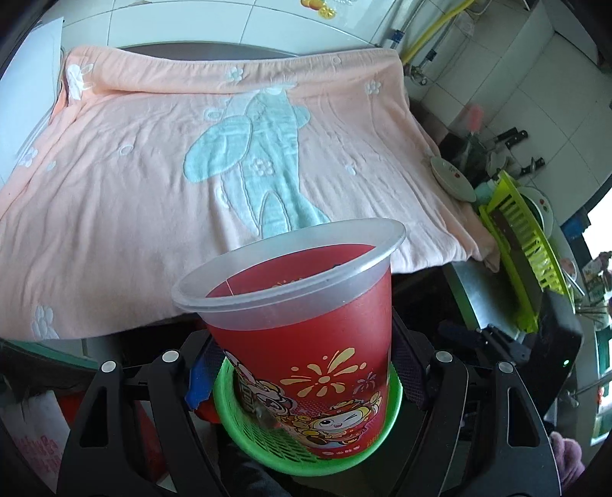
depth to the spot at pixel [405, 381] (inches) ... 3.3
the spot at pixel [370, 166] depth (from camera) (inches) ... 17.9
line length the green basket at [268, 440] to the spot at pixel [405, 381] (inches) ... 12.4
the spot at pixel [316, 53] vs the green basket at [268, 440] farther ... spot at pixel [316, 53]
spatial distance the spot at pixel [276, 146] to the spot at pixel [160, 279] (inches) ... 11.2
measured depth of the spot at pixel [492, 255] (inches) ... 18.2
